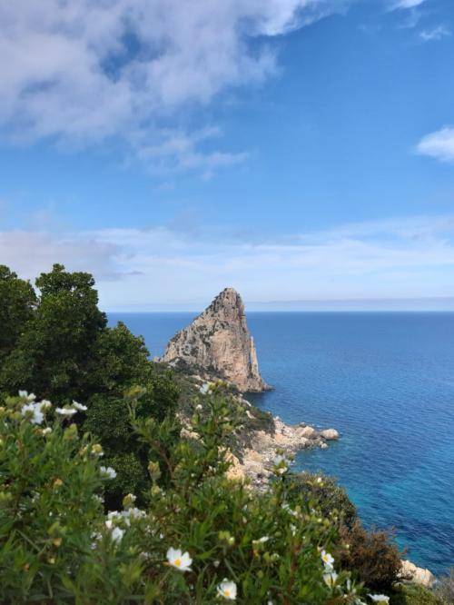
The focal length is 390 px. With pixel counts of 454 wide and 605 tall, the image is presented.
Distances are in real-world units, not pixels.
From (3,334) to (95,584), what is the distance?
60.2ft

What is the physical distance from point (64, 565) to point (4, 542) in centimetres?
68

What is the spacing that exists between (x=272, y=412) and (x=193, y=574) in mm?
69080

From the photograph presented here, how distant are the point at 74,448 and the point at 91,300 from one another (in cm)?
1606

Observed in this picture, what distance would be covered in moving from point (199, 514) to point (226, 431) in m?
0.75

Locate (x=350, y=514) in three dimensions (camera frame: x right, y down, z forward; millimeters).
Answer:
(6093, 10500, 19453)

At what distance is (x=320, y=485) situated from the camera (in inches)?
159

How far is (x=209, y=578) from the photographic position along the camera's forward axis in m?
3.09

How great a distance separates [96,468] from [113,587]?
4.04ft

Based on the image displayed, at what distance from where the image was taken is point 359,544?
13359mm

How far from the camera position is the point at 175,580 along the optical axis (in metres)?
2.65

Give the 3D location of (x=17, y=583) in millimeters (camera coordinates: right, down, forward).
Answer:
(-1391, 1868, 2611)

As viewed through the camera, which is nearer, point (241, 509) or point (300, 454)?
point (241, 509)

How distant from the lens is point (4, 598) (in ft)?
8.93

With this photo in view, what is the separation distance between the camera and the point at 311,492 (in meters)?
3.85

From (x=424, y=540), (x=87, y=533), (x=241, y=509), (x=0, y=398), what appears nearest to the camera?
(x=87, y=533)

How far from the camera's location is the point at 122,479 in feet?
48.2

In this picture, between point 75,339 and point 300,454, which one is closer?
point 75,339

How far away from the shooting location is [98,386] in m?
18.0

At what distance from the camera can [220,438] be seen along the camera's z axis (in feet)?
12.8

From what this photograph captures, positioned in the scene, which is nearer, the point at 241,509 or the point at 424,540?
the point at 241,509

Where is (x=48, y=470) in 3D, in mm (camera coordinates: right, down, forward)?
(-1508, 1416, 3320)

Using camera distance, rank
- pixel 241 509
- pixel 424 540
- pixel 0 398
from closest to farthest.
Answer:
pixel 241 509 < pixel 0 398 < pixel 424 540
